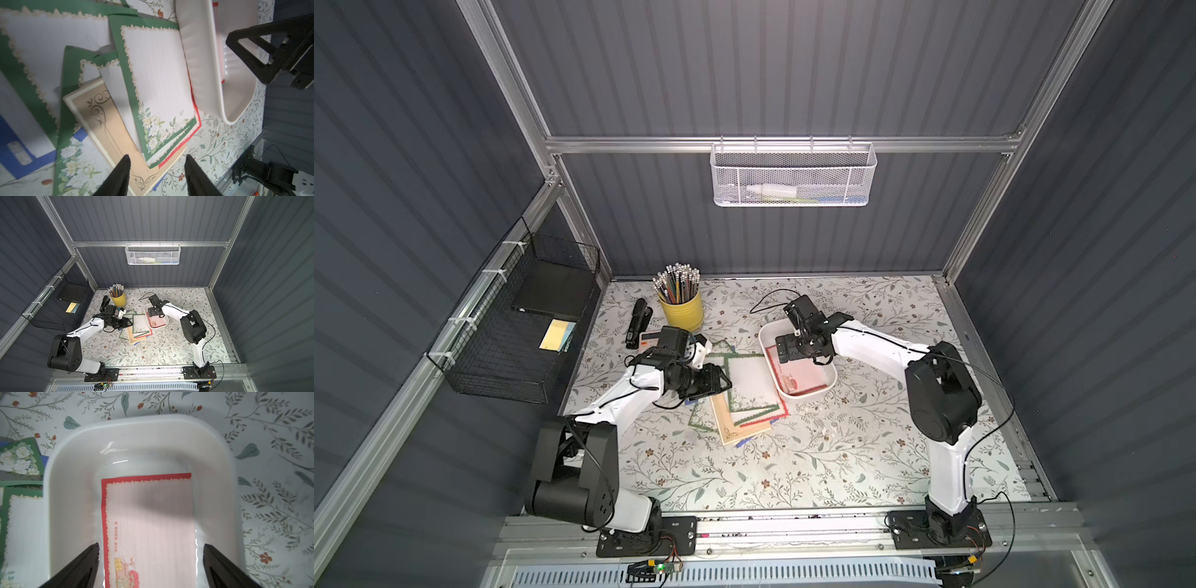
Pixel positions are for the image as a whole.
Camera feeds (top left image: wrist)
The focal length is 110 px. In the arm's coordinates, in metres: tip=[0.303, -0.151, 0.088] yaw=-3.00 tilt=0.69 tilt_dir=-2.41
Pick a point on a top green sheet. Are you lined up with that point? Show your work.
Top green sheet: at (159, 80)
Going straight down, the gripper lands at: (131, 135)
Offset right in the image ≈ 0.042 m
Offset up in the image ≈ 0.068 m
Image right, in the arm's axes = (cos(yaw), sin(yaw)) = (cos(-3.00), sin(-3.00)) = (-0.990, -0.141)
Image up, in the arm's axes = (-sin(yaw), cos(yaw)) = (0.141, -0.990)
Move = offset right * image right + offset up * image up = 0.042 * (-0.990, -0.141) + 0.068 * (0.141, -0.990) = (-0.032, -0.073) m
New position = tip + move = (0.303, -0.151) + (-0.032, -0.073) = (0.271, -0.224) m
Distance to move = sqrt((-0.032)^2 + (-0.073)^2) = 0.080 m
Lined up (within 0.02 m)? 0.080 >= 0.02, so no
